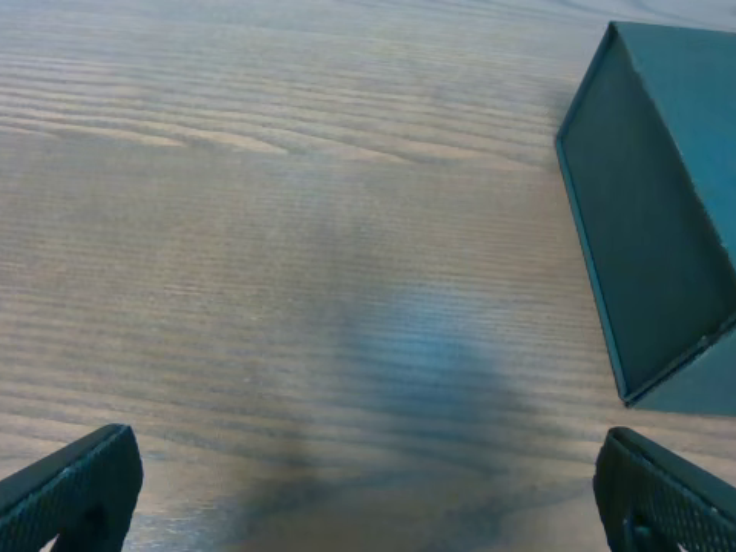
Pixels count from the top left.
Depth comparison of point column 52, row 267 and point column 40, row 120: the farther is point column 40, row 120.
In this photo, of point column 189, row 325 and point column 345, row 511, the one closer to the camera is point column 345, row 511.
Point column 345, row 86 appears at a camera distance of 342 mm.
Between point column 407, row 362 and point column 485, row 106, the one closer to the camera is point column 407, row 362.
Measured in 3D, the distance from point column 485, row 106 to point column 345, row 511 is 272 mm.
